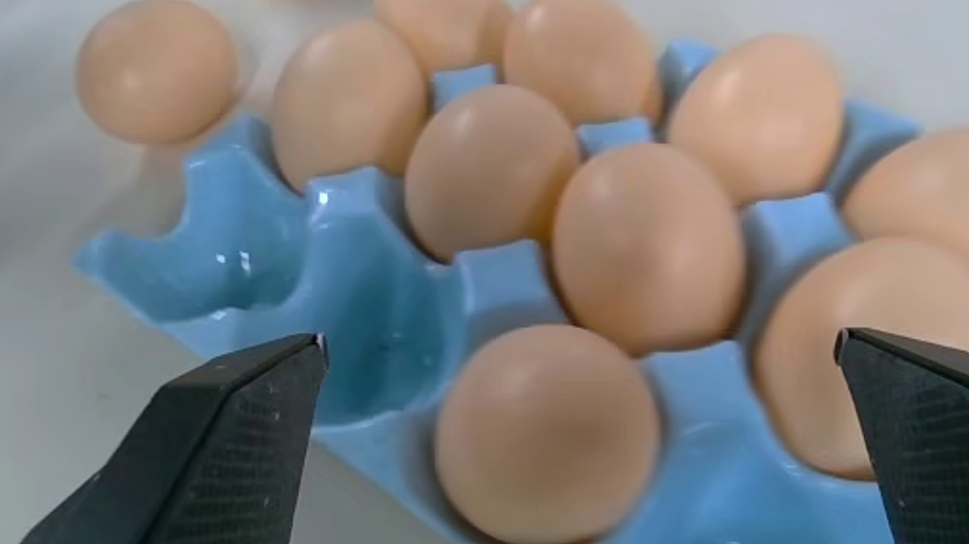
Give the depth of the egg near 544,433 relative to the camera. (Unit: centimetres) Estimated at 12.3 cm.
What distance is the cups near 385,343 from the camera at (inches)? Roughly 6.8 in from the viewpoint.
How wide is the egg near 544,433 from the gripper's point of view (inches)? Looks like 1.5 in.
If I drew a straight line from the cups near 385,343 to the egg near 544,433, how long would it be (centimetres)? It comes to 6.2 cm.
